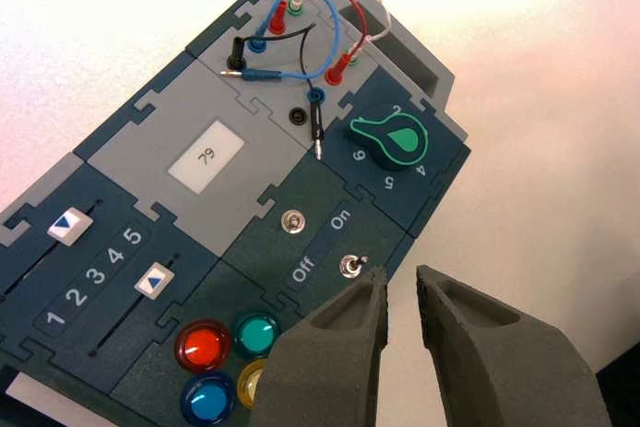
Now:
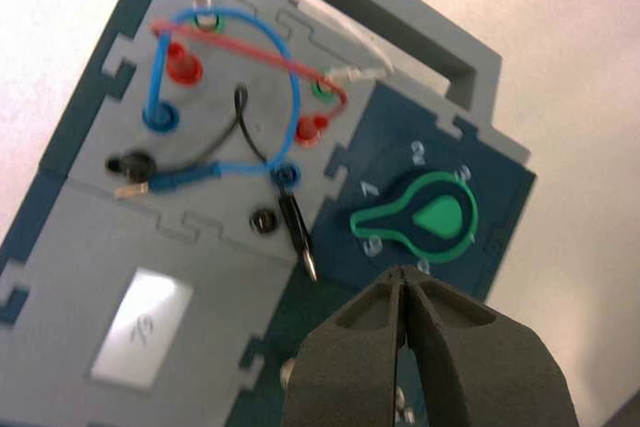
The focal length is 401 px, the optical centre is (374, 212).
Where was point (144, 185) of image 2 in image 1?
[237, 72]
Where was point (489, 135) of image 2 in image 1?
[442, 116]
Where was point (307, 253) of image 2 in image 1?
[318, 142]
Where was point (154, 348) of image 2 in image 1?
[210, 168]
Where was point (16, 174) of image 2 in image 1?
[139, 81]
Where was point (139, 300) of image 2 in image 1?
[211, 138]
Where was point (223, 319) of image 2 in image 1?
[256, 167]
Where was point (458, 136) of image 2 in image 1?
[422, 109]
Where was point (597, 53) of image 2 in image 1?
[528, 122]
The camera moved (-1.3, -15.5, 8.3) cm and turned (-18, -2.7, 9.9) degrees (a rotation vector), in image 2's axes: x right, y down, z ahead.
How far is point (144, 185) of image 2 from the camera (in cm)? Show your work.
In image 1: (237, 72)
Lens distortion: small
Without the rotation = (237, 72) rotated by (18, 2.7, -9.9) degrees = (199, -57)
Parallax in y = -57 - 185 = -242 px
Pixels from centre = -57 - 212 = -269 px
Depth = (focal length * move down - pixels from centre * move ahead) / parallax = (401 * (-15.5) - (-269) * 8.3) / (-242) = (-6215.5 - (-2232.7)) / (-242) = -3982.8 / (-242) = 16.5 cm
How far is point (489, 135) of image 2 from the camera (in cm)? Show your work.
In image 1: (442, 116)
Lens distortion: small
Without the rotation = (442, 116) rotated by (18, 2.7, -9.9) degrees = (441, -49)
Parallax in y = -49 - 135 = -184 px
Pixels from centre = -49 - 212 = -261 px
Depth = (focal length * move down - pixels from centre * move ahead) / parallax = (401 * (-15.5) - (-261) * 8.3) / (-184) = (-6215.5 - (-2166.3)) / (-184) = -4049.2 / (-184) = 22.0 cm
